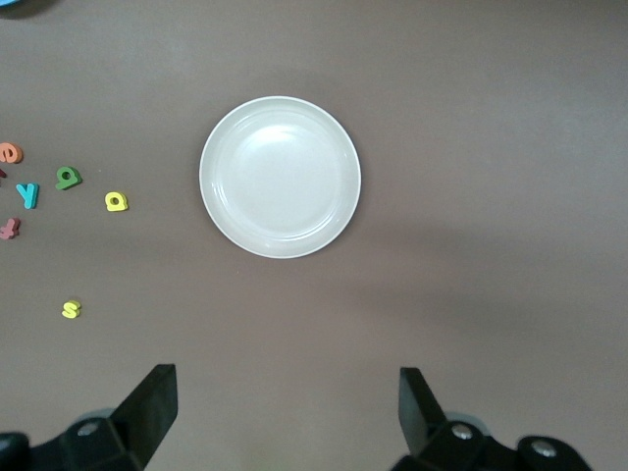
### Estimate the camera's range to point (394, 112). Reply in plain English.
From the viewpoint of this photo, point (394, 112) is 46.7 cm away.

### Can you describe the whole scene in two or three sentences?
A round white plate lies empty near the middle of a plain greyish-brown surface. Several small, colourful letter shapes are scattered to its left, and a bit of something blue shows in the top left corner. Two black gripper fingers reach in from the bottom edge.

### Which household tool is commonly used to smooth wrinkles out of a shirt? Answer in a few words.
A clothes iron

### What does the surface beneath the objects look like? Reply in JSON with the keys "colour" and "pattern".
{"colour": "greyish brown", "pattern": "plain"}

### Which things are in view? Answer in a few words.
A plate, colourful letters, black gripper fingers, and part of a blue object

